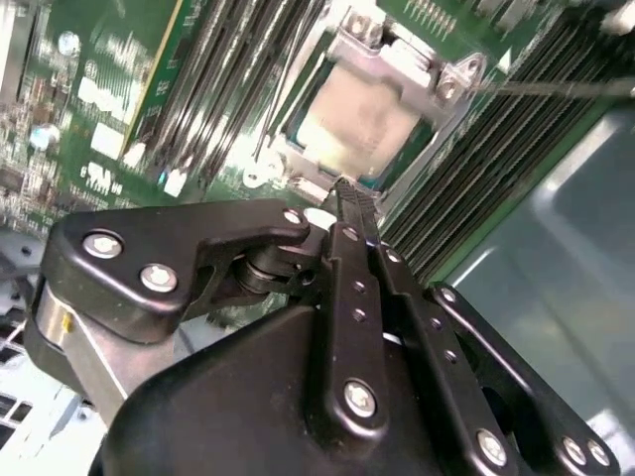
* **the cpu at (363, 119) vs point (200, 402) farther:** cpu at (363, 119)
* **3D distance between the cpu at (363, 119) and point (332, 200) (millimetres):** 41
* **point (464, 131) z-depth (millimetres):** 178
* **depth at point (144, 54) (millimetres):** 164
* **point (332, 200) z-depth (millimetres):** 157
